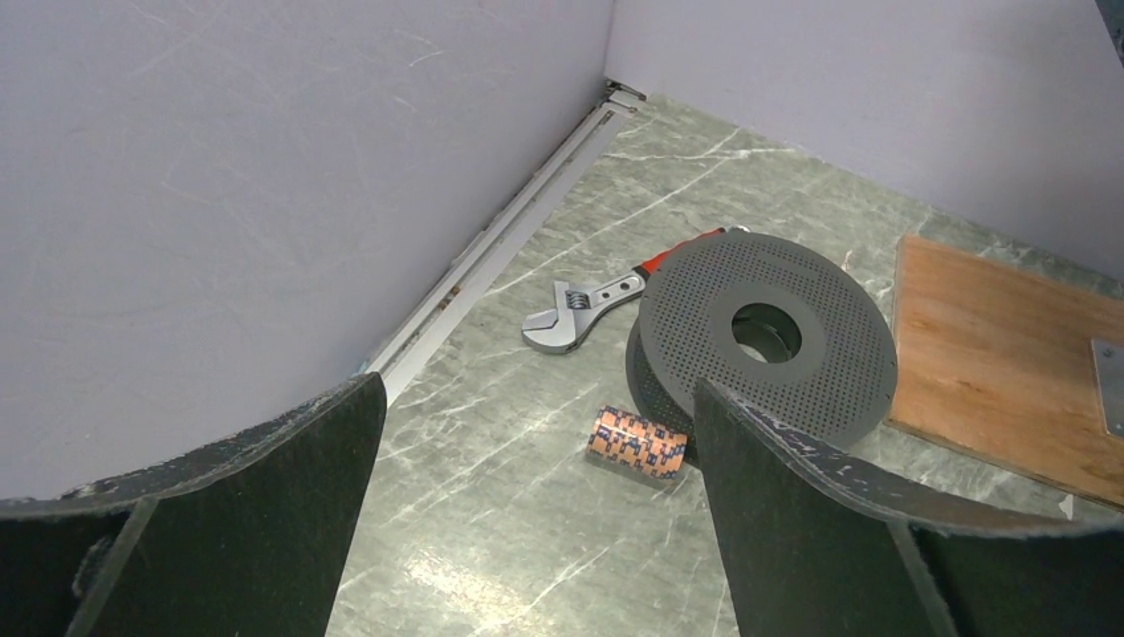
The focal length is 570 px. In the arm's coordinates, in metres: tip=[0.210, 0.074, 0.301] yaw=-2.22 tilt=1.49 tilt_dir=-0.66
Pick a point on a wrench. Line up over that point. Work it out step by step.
Wrench: pixel (556, 328)
Going straight down, the gripper lands at: (512, 590)
Offset right in the image ≈ 0.026 m
Offset up in the image ≈ 0.203 m
Image right, in the arm's axes = (cos(yaw), sin(yaw)) = (cos(-2.22), sin(-2.22)) = (-0.605, -0.797)
Image up, in the arm's axes = (-sin(yaw), cos(yaw)) = (0.797, -0.605)
Move = offset right × image right + offset up × image up = 0.026 × (-0.605, -0.797) + 0.203 × (0.797, -0.605) = (0.146, -0.144) m
Goal = tip + move = (0.210, 0.074) + (0.146, -0.144) = (0.356, -0.070) m
Distance to move = √(0.146² + (-0.144)²) = 0.205 m
Lined up to begin with (within 0.02 m)? 0.205 ≥ 0.02, so no
